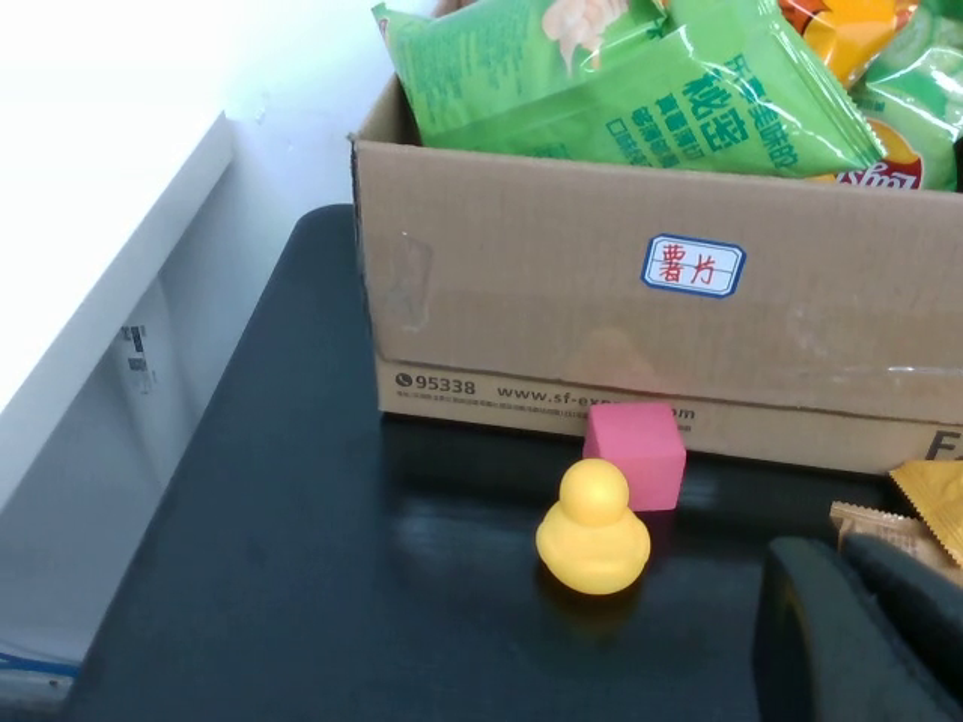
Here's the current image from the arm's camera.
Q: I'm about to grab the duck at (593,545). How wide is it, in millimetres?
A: Roughly 43 mm
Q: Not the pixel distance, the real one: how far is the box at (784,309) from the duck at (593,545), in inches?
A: Roughly 4.8 in
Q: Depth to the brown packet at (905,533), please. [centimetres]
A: Roughly 38.0 cm
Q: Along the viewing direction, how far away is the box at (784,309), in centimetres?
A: Roughly 36.2 cm
